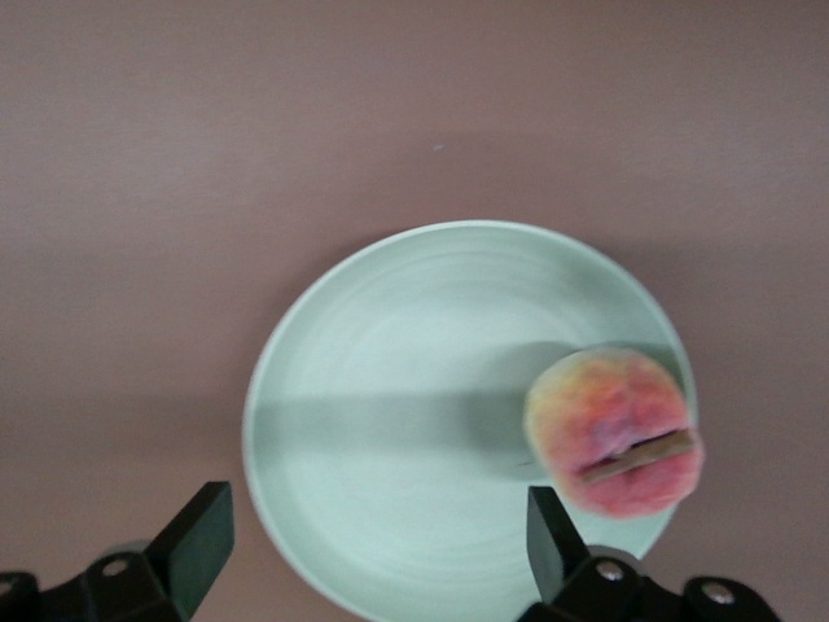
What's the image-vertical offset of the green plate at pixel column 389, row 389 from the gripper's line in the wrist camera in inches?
Up: 0.3 inches
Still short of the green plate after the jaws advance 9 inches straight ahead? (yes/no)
No
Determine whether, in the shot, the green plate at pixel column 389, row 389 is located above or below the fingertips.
Above
